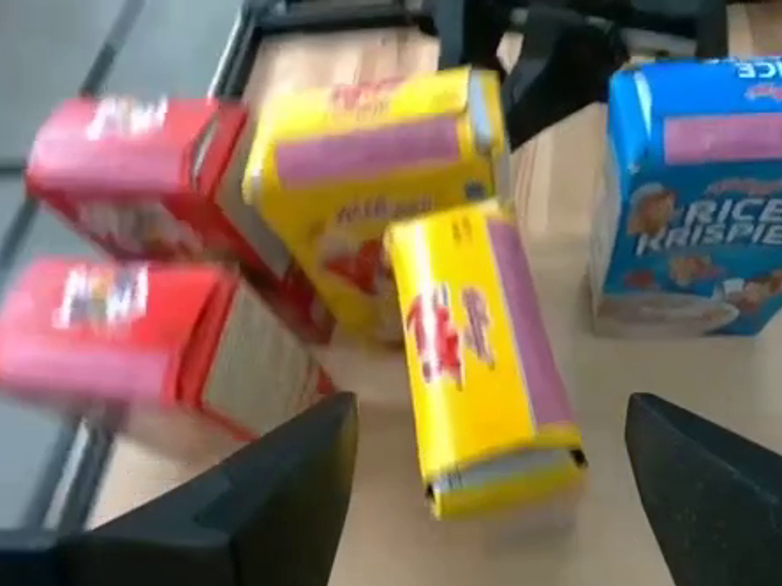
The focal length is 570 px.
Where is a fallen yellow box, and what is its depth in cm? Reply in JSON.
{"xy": [479, 363], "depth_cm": 13.4}
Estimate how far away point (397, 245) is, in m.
0.15
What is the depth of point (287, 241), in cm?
19.4
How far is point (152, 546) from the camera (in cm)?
4.4
